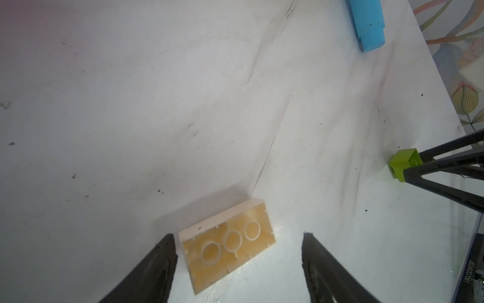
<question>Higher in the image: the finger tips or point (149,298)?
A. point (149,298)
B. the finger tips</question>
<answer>B</answer>
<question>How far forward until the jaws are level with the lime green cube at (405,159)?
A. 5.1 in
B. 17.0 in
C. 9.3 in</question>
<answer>A</answer>
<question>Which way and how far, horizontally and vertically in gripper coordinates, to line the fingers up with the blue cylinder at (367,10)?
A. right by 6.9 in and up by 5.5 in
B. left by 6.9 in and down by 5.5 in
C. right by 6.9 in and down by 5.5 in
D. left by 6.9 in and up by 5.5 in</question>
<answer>A</answer>
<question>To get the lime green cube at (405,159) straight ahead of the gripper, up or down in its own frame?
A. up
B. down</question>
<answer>B</answer>
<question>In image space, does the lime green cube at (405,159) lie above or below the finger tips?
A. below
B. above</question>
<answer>B</answer>
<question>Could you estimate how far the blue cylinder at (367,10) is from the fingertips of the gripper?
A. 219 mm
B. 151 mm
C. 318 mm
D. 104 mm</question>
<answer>C</answer>
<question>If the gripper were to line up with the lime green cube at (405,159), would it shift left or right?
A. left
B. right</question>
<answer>B</answer>
